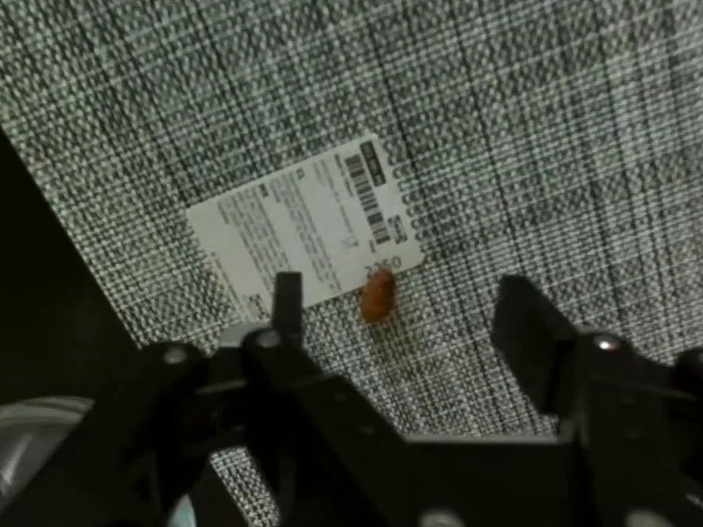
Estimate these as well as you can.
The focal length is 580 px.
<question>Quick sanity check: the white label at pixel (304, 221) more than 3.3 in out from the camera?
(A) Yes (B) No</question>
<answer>A</answer>
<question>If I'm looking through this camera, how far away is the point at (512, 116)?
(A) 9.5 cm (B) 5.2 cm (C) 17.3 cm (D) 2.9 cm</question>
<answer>C</answer>
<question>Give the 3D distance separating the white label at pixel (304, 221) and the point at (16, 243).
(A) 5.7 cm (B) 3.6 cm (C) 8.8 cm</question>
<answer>C</answer>
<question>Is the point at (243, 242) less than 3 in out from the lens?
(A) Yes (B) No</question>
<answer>B</answer>
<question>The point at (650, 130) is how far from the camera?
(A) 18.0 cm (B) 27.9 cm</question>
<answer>A</answer>
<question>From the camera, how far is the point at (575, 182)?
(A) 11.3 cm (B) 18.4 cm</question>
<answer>B</answer>
